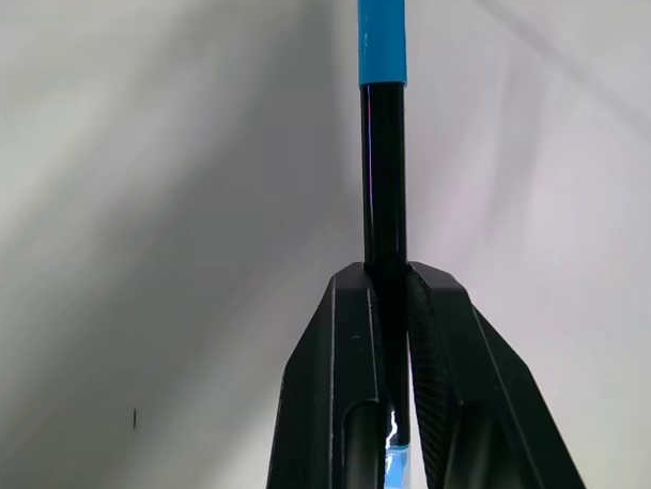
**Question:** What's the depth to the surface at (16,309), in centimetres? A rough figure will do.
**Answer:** Approx. 14 cm

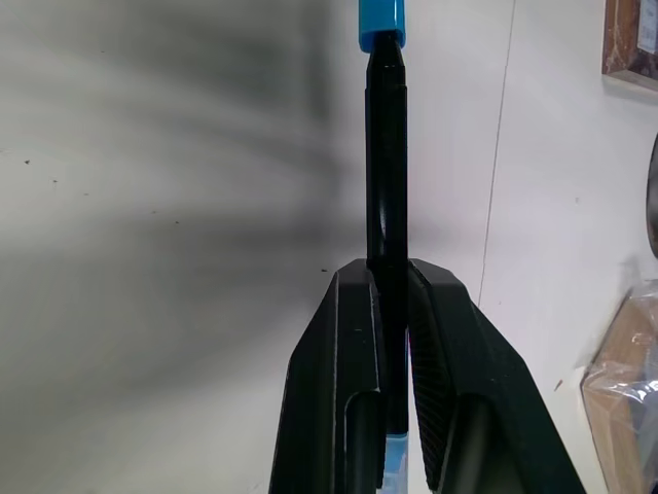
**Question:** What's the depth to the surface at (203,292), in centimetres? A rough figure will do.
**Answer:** Approx. 13 cm

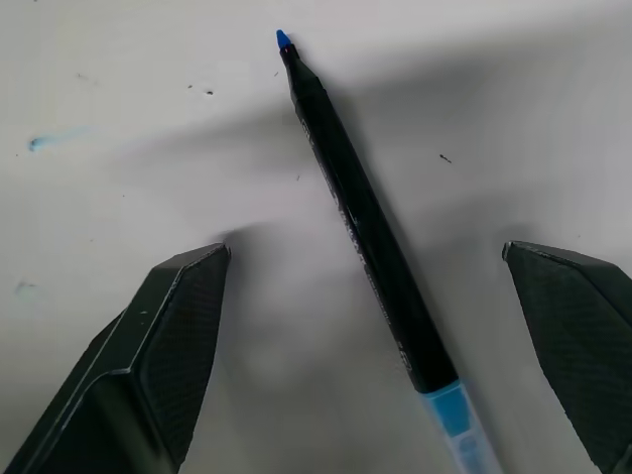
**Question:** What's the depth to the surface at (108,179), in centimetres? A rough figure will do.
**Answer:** Approx. 10 cm

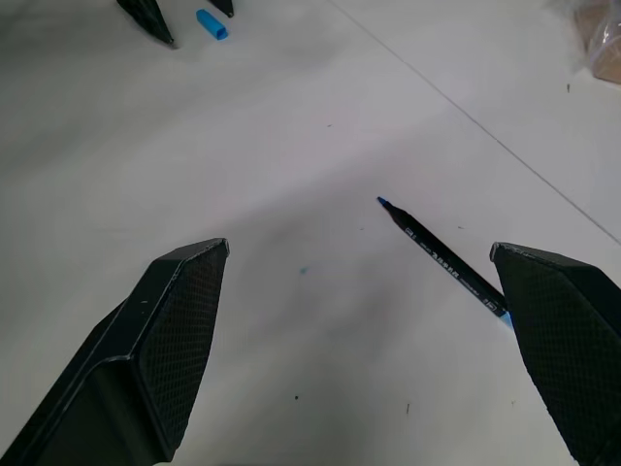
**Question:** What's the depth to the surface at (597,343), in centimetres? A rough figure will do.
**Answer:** Approx. 6 cm

